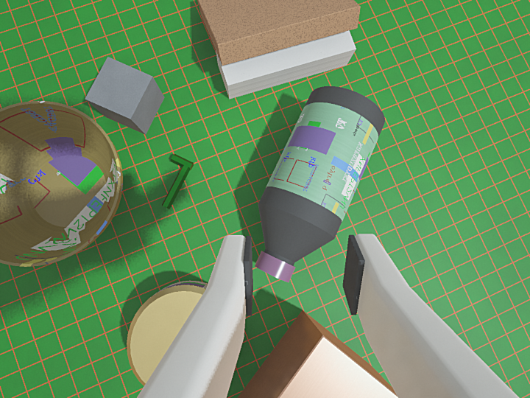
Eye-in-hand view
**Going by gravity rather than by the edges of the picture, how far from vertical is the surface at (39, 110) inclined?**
roughly 17°

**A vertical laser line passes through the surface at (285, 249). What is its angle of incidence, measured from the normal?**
roughly 35°

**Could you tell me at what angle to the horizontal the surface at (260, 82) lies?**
roughly 90°

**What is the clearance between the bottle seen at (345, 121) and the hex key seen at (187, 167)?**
roughly 7.2 cm

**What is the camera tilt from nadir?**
roughly 8°

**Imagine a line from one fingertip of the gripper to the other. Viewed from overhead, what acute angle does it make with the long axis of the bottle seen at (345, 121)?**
roughly 64°

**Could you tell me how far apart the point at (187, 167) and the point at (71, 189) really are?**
roughly 10.3 cm

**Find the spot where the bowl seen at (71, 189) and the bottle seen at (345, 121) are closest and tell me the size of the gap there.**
roughly 10.5 cm

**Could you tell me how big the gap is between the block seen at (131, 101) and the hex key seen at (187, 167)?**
roughly 3.3 cm

